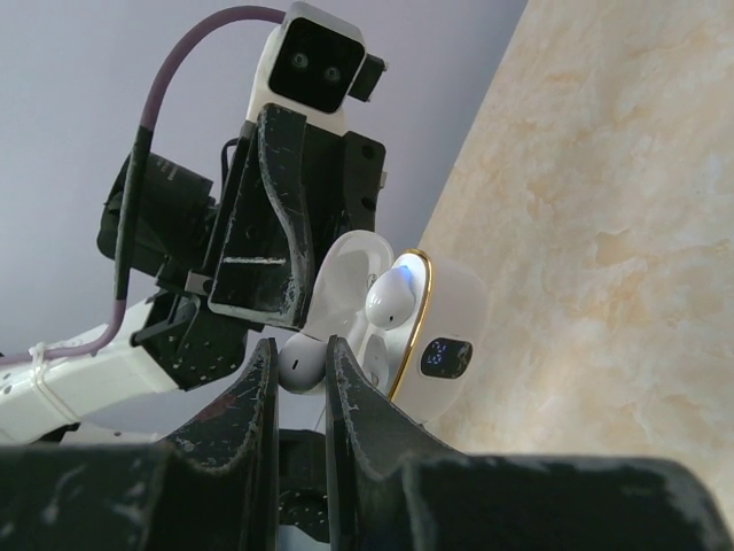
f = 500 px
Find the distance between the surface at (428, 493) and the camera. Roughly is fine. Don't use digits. three centimetres
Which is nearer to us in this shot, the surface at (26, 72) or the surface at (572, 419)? the surface at (572, 419)
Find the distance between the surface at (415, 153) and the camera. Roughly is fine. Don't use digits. seventy-two centimetres
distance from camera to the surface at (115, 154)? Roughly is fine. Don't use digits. sixty-three centimetres
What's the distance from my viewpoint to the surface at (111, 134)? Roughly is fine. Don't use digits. sixty-two centimetres
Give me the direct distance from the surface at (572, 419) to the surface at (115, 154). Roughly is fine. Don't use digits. sixty-one centimetres
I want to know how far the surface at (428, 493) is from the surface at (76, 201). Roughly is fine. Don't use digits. seventy-three centimetres
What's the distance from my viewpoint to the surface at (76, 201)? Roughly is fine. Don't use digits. sixty-four centimetres
